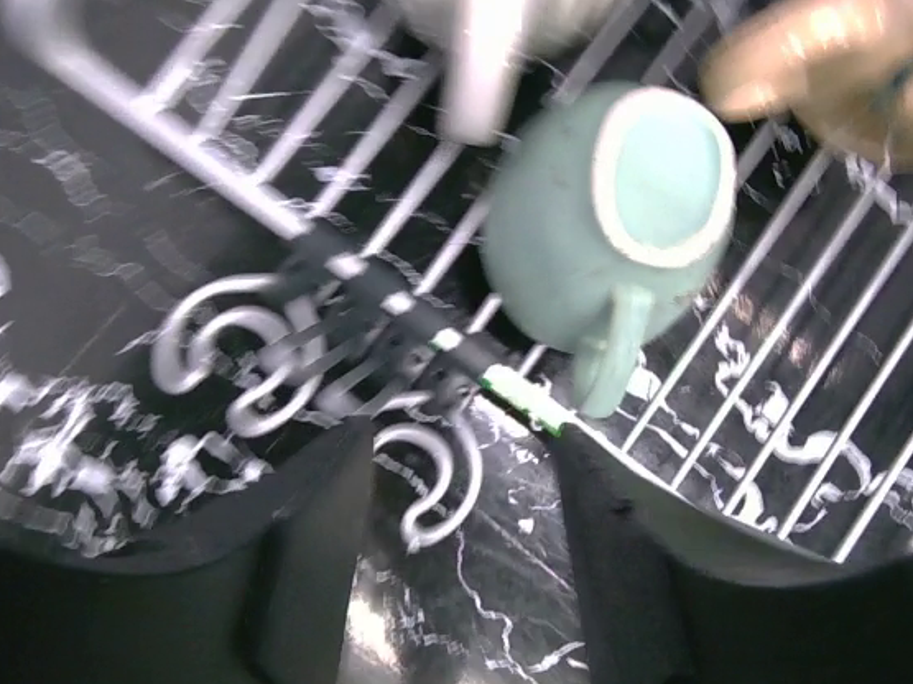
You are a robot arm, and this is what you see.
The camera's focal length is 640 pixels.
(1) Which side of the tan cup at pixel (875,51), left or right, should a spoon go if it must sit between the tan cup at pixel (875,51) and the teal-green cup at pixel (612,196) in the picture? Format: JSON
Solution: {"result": "left"}
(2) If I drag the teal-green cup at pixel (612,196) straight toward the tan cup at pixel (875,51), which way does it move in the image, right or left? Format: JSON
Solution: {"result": "right"}
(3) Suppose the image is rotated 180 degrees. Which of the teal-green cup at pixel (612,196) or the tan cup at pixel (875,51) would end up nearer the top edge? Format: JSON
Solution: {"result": "the teal-green cup"}
